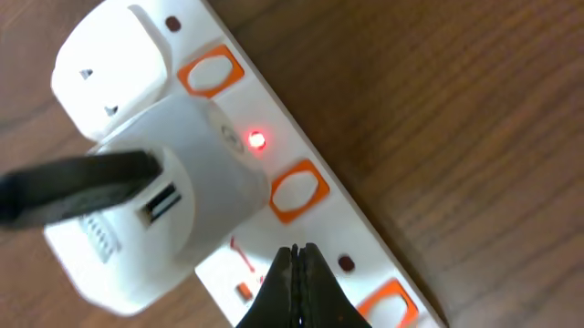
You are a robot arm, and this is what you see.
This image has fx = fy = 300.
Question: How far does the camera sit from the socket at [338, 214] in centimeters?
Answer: About 10.7 centimetres

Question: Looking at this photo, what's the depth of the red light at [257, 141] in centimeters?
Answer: About 10.9 centimetres

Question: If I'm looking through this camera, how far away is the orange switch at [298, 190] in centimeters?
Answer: About 10.7 centimetres

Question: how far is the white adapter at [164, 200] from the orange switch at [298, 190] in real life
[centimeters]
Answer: About 4.7 centimetres

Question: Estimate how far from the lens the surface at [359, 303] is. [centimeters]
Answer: About 10.5 centimetres

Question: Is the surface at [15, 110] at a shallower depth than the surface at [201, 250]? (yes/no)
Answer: No

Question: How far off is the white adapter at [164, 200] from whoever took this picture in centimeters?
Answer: About 7.8 centimetres

